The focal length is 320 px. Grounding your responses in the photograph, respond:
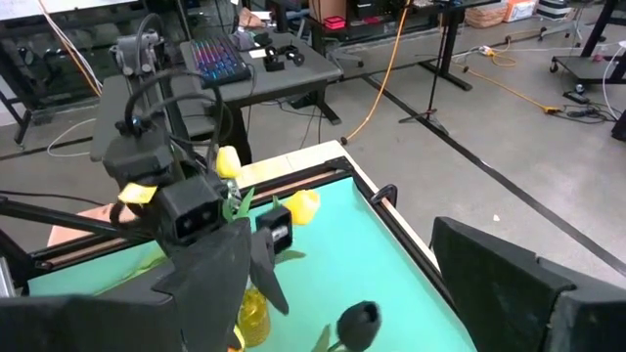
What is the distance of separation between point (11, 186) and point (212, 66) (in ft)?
7.31

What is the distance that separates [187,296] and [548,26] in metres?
5.30

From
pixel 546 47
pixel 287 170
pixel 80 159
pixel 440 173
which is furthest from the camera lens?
pixel 546 47

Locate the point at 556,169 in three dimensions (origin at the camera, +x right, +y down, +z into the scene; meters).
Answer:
(1.549, -0.038, 2.061)

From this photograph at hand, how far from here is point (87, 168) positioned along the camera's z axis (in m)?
2.35

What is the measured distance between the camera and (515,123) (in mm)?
2490

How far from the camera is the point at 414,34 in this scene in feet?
13.15

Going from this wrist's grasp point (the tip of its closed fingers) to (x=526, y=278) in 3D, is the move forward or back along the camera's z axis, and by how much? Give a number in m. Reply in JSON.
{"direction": "back", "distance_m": 0.043}

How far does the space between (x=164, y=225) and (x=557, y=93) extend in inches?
136.57

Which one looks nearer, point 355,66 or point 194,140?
point 194,140

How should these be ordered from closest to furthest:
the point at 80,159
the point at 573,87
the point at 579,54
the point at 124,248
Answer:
the point at 124,248, the point at 80,159, the point at 573,87, the point at 579,54

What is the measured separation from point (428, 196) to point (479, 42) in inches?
111.07

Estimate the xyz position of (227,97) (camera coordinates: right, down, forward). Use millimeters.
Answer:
(-273, -232, 941)

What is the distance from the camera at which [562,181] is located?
6.470 feet

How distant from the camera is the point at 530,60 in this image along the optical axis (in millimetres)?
3365

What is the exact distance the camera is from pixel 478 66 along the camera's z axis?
3332 mm

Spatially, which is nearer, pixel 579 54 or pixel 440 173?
pixel 440 173

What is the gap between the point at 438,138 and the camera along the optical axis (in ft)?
7.83

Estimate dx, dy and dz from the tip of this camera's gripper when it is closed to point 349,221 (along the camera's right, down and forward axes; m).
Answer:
(0.058, 0.086, 0.615)

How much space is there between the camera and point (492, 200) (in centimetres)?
188.5

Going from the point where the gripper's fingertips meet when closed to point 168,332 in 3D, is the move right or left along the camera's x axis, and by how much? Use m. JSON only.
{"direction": "left", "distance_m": 0.038}

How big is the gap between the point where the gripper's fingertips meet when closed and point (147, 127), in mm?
299

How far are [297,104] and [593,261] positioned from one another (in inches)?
89.64

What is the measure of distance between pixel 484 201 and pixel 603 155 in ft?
3.36

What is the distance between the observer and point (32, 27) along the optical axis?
242.8 cm

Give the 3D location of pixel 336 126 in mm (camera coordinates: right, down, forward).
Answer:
(142, -398, 2589)

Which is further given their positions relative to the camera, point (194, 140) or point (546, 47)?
point (546, 47)
